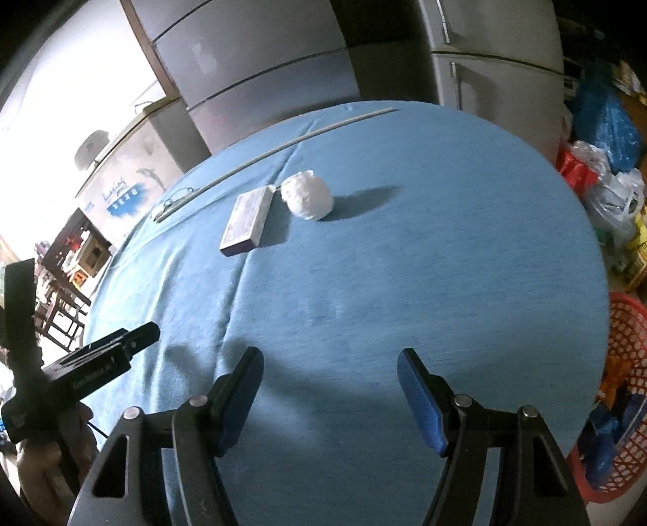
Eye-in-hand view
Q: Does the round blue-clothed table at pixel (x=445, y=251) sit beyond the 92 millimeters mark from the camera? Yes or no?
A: Yes.
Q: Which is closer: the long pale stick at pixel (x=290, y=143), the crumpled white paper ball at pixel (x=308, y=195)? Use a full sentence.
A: Between the long pale stick at pixel (x=290, y=143) and the crumpled white paper ball at pixel (x=308, y=195), the one that comes first in depth is the crumpled white paper ball.
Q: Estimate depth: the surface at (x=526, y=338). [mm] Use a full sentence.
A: Along the camera's viewing axis, the surface at (x=526, y=338) is 126 millimeters out.
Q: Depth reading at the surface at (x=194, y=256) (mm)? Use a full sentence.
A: Looking through the camera, the surface at (x=194, y=256) is about 297 millimeters away.
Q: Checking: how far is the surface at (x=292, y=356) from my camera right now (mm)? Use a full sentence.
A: The distance between the lens and the surface at (x=292, y=356) is 175 millimeters.
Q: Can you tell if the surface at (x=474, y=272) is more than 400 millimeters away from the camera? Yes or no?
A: No.
